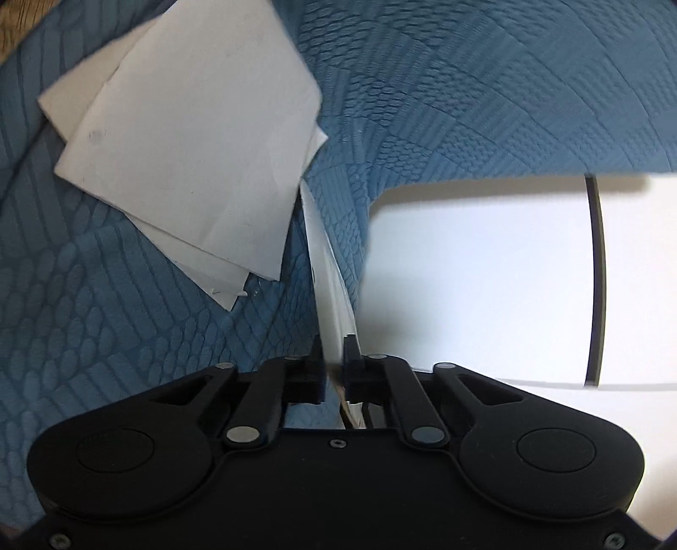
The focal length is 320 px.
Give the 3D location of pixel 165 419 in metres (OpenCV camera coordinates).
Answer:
(-0.040, 0.034, 0.060)

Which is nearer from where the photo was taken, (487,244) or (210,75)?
(210,75)

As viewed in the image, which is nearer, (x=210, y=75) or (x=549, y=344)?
(x=210, y=75)

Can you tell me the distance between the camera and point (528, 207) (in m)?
0.47

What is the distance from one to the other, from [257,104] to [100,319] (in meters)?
0.17

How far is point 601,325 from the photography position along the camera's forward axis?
0.36 metres

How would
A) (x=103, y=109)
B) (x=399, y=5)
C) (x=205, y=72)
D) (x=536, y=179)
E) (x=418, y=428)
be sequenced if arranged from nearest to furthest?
(x=418, y=428) < (x=103, y=109) < (x=205, y=72) < (x=399, y=5) < (x=536, y=179)

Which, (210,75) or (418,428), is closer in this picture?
(418,428)

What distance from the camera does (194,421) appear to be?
62 mm

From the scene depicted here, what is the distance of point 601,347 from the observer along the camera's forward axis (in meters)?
0.35

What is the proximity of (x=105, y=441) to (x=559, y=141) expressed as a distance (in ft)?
1.53

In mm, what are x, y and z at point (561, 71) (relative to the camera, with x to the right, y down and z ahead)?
(230, -208, 211)

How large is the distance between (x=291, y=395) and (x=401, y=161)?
364 millimetres

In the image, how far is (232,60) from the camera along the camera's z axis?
0.16 metres

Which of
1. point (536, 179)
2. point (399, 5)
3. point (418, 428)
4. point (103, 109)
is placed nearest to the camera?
point (418, 428)

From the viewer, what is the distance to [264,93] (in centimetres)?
19.7

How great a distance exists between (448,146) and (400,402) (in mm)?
367

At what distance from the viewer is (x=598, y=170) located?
1.046 ft

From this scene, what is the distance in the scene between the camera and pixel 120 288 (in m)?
0.13

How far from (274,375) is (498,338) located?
44.3 centimetres

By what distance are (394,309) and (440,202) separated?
0.695 feet

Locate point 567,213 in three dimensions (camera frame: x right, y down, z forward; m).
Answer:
(0.402, -0.107, 0.439)

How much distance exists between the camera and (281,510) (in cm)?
4.1
